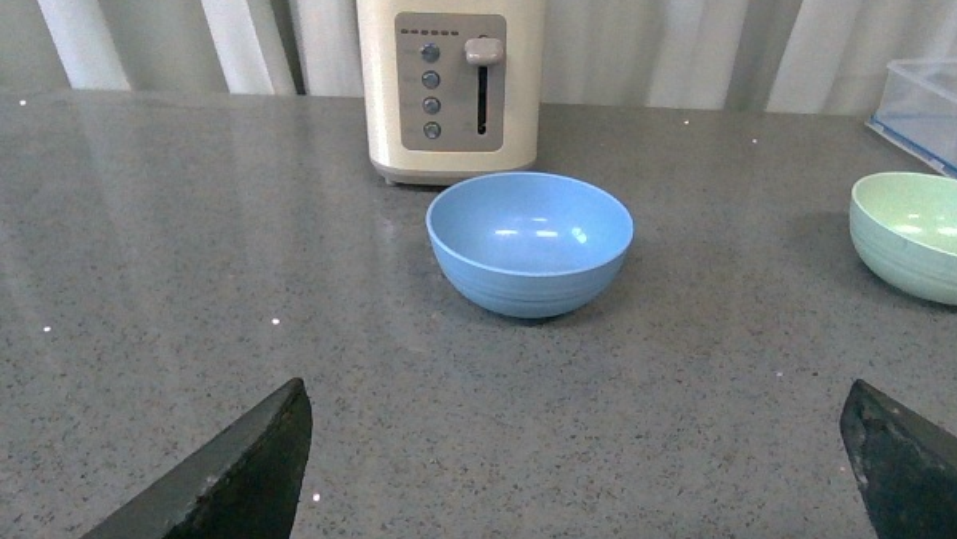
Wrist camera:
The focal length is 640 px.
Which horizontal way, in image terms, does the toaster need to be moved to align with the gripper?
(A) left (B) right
B
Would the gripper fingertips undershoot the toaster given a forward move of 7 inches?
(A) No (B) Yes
B
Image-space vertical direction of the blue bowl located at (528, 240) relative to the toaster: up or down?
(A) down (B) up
A
